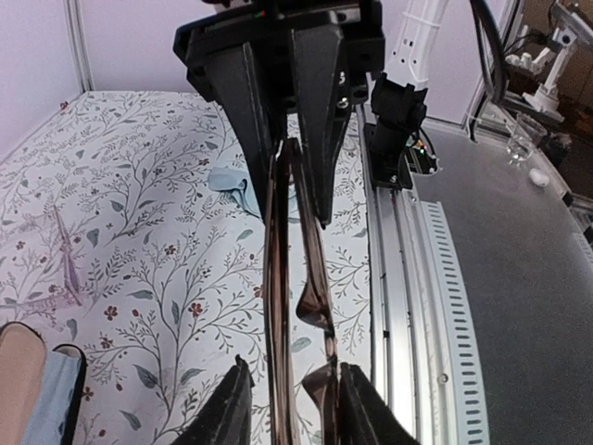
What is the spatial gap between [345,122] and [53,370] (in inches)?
12.66

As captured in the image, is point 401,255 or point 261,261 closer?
point 261,261

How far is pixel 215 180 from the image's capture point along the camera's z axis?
17.56 inches

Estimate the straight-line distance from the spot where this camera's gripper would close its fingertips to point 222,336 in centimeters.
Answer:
22.1

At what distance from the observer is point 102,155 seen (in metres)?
0.480

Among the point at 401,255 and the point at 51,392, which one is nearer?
the point at 51,392

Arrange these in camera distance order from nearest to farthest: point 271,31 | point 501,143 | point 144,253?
1. point 271,31
2. point 144,253
3. point 501,143

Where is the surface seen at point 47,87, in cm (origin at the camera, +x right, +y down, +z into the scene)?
(-60.2, -31.9, 56.6)

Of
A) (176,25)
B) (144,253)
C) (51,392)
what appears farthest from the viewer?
(176,25)

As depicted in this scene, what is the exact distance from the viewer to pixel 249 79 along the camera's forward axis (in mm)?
120

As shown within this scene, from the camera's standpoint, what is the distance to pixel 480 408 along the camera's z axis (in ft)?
0.811

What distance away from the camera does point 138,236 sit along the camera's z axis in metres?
0.367

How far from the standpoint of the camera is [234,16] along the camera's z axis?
0.125 metres

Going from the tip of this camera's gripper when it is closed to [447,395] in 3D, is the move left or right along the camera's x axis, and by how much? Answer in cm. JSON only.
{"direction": "right", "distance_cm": 15.6}

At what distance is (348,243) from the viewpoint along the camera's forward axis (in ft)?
1.297

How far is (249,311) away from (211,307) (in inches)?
1.58

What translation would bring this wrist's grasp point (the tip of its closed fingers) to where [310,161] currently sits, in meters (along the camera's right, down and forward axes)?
(0.006, -0.073, 0.025)

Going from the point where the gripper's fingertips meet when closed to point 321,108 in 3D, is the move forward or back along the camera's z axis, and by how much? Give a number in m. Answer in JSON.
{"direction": "forward", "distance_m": 0.022}

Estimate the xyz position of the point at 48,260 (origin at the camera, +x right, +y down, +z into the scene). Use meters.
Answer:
(-0.315, 0.055, 0.320)

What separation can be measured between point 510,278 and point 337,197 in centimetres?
28.4

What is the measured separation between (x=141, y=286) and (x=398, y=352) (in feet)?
0.941

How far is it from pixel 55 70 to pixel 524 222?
1087 millimetres

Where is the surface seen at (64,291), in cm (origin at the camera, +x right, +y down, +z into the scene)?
(-26.8, 8.6, 29.6)

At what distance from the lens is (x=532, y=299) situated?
0.349 metres

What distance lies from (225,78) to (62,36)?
2.672ft

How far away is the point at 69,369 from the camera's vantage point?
0.217 m

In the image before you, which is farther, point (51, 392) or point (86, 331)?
point (86, 331)
